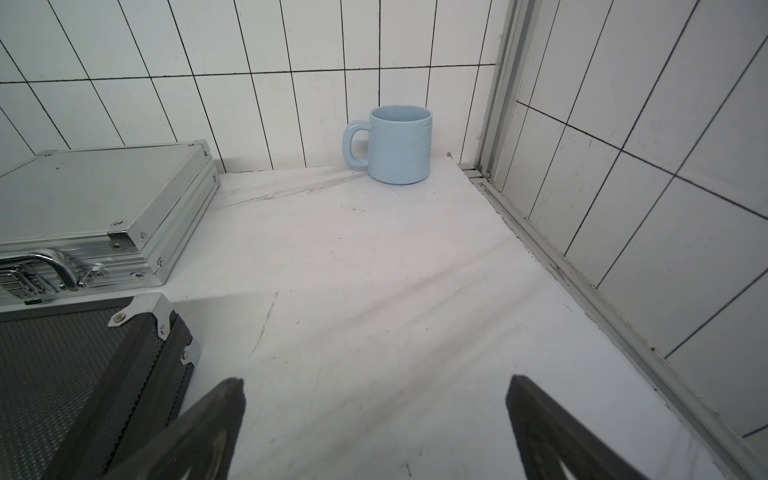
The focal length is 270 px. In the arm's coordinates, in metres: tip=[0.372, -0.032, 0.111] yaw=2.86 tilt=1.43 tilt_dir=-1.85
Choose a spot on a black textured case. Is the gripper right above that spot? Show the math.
Black textured case: pixel (62, 366)
Spot straight below the gripper: below the picture
Error right in the picture ≈ -0.160 m
Error up in the picture ≈ 0.027 m
Picture right, in the arm's axes = (cos(yaw), sin(yaw)) = (cos(2.86), sin(2.86)) = (-0.961, 0.278)
Picture up, in the arm's axes = (-sin(yaw), cos(yaw)) = (-0.278, -0.961)
Move = error right * picture right + error up * picture up = -0.160 * (-0.961, 0.278) + 0.027 * (-0.278, -0.961) = (0.146, -0.070) m
Target = tip + move = (0.372, -0.032) + (0.146, -0.070) = (0.518, -0.102) m
Length of the move = sqrt(0.146^2 + (-0.070)^2) = 0.162 m
Lined up (within 0.02 m)? 0.162 >= 0.02, so no
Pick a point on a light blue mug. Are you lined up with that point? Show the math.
Light blue mug: pixel (401, 143)
Spot straight below the gripper: below the picture
Error right in the picture ≈ 0.032 m
Error up in the picture ≈ 0.330 m
Picture right, in the arm's axes = (cos(yaw), sin(yaw)) = (cos(2.86), sin(2.86)) = (-0.961, 0.278)
Picture up, in the arm's axes = (-sin(yaw), cos(yaw)) = (-0.278, -0.961)
Move = error right * picture right + error up * picture up = 0.032 * (-0.961, 0.278) + 0.330 * (-0.278, -0.961) = (-0.122, -0.308) m
Target = tip + move = (0.372, -0.032) + (-0.122, -0.308) = (0.250, -0.340) m
Length of the move = sqrt((-0.122)^2 + (-0.308)^2) = 0.331 m
Lined up (within 0.02 m)? 0.331 >= 0.02, so no
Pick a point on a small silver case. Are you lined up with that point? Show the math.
Small silver case: pixel (96, 195)
Spot straight below the gripper: below the picture
Error right in the picture ≈ -0.280 m
Error up in the picture ≈ 0.190 m
Picture right, in the arm's axes = (cos(yaw), sin(yaw)) = (cos(2.86), sin(2.86)) = (-0.961, 0.278)
Picture up, in the arm's axes = (-sin(yaw), cos(yaw)) = (-0.278, -0.961)
Move = error right * picture right + error up * picture up = -0.280 * (-0.961, 0.278) + 0.190 * (-0.278, -0.961) = (0.216, -0.260) m
Target = tip + move = (0.372, -0.032) + (0.216, -0.260) = (0.588, -0.292) m
Length of the move = sqrt(0.216^2 + (-0.260)^2) = 0.338 m
Lined up (within 0.02 m)? 0.338 >= 0.02, so no
